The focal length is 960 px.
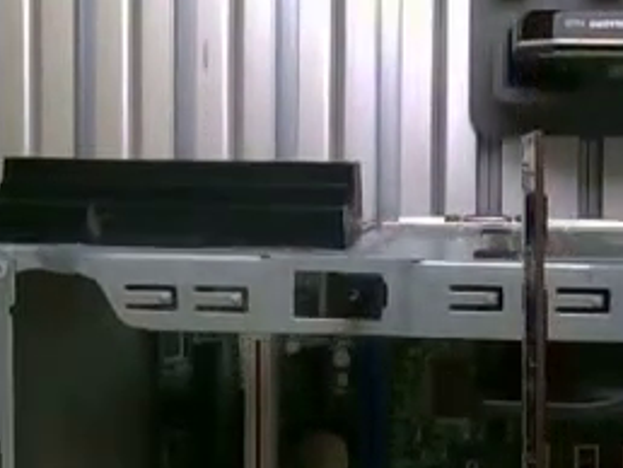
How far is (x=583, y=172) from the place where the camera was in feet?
1.166

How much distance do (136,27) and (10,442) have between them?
7.94 inches

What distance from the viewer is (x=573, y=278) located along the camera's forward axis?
19.2cm

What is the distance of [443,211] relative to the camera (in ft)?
1.198

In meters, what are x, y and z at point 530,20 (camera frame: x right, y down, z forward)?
(0.067, -0.066, 0.286)

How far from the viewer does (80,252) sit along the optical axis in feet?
0.699

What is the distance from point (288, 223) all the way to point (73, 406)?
131 mm

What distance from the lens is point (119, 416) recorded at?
351 millimetres

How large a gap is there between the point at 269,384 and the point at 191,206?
0.464 ft

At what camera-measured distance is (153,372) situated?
0.379 metres

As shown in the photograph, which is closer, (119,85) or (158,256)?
(158,256)

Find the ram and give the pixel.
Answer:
(530, 343)

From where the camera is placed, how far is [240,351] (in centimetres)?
36.5

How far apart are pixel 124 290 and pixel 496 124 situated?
190mm

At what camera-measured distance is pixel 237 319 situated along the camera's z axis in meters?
0.206

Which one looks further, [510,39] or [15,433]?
[510,39]

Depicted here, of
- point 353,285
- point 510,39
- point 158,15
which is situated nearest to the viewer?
point 353,285

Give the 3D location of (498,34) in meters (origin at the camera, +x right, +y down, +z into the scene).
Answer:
(0.070, -0.075, 0.352)
